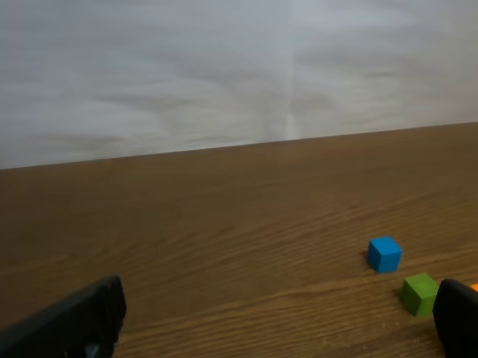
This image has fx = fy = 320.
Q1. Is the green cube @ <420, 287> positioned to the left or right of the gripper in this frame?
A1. Right

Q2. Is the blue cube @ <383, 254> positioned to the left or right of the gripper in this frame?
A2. Right

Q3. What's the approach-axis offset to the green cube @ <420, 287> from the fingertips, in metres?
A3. About 0.167 m

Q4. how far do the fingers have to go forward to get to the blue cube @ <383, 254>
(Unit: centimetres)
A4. About 21.0 cm

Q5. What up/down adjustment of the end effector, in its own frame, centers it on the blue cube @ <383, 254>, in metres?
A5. Down by 0.152 m

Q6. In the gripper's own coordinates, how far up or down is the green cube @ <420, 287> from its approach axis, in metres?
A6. Down by 0.156 m

